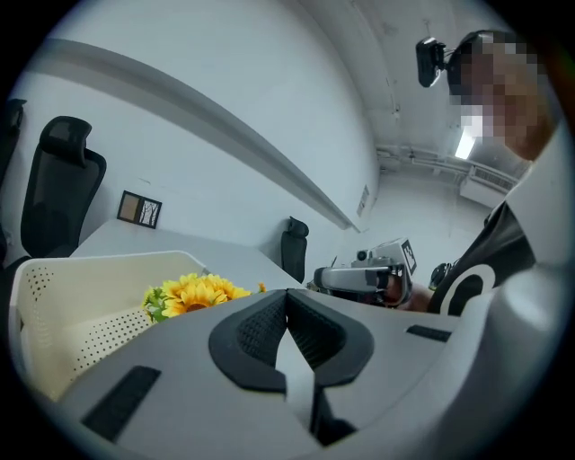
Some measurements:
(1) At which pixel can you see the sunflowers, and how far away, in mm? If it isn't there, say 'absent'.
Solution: (194, 296), 169 millimetres
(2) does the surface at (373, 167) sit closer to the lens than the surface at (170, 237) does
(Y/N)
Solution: N
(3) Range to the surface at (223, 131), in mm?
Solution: 650 millimetres, roughly.
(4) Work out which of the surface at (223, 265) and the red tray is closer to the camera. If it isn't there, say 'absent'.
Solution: absent
